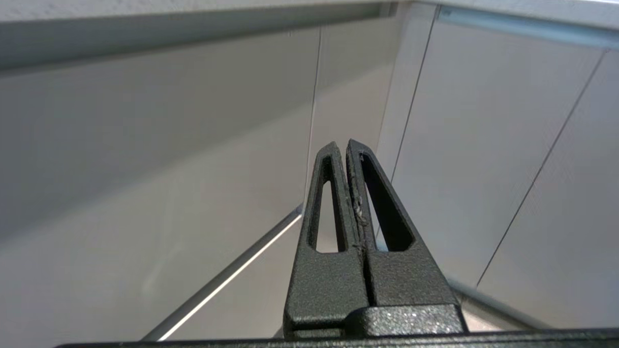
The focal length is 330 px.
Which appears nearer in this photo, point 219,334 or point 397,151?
point 219,334

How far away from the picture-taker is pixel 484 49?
26.94 inches

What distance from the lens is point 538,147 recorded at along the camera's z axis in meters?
0.707

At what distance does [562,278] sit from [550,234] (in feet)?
0.416

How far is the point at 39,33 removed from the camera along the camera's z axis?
8.87 inches

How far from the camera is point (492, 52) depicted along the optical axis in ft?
2.224

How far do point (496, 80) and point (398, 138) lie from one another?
271mm

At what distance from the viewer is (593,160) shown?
659mm

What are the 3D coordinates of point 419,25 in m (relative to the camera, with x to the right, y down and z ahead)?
(0.246, -0.334, 0.732)

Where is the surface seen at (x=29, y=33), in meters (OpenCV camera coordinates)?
(-0.187, -0.094, 0.221)

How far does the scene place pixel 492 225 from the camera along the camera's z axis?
847mm

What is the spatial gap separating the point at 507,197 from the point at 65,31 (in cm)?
87.7

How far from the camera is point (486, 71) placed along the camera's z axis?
70.0cm

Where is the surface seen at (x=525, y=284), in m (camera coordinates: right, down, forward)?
(0.578, 0.296, 0.865)

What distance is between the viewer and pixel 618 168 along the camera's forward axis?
64.2 cm

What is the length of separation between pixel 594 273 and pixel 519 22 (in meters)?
0.599

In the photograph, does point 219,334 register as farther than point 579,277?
No

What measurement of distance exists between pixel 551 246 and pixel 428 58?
54.4 cm

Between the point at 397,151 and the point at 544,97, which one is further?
the point at 397,151

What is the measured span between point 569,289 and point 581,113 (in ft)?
1.491

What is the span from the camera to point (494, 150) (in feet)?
2.502
